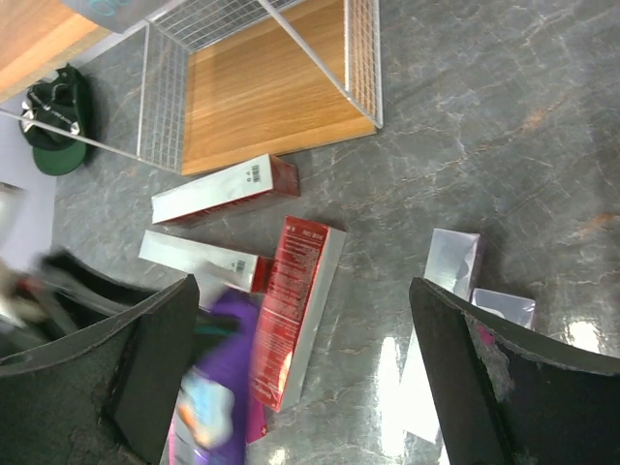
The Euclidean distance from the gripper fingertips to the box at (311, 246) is 23.1 cm.
